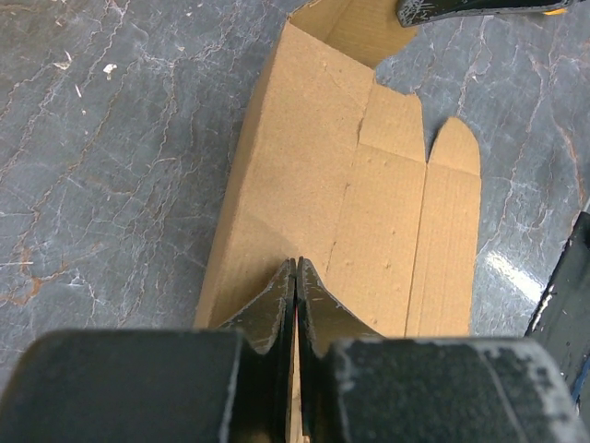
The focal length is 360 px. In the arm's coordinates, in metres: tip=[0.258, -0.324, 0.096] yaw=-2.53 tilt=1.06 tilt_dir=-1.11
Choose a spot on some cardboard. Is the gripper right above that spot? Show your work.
Cardboard: pixel (333, 185)
Where the gripper would land: (262, 275)
Gap right in the picture ≈ 0.019 m
Gap up in the picture ≈ 0.038 m
Picture right, in the arm's axes = (cos(yaw), sin(yaw)) = (cos(-2.53), sin(-2.53)) = (-0.819, -0.574)
Picture up, in the arm's axes = (-sin(yaw), cos(yaw)) = (0.574, -0.819)
Move = gap right · picture right + gap up · picture up = 0.019 · (-0.819, -0.574) + 0.038 · (0.574, -0.819) = (0.006, -0.042) m
New position = tip + move = (0.258, -0.324) + (0.006, -0.042) = (0.264, -0.366) m
Distance to move = √(0.006² + (-0.042)²) = 0.042 m
Lined up (within 0.02 m)? 0.042 ≥ 0.02, so no
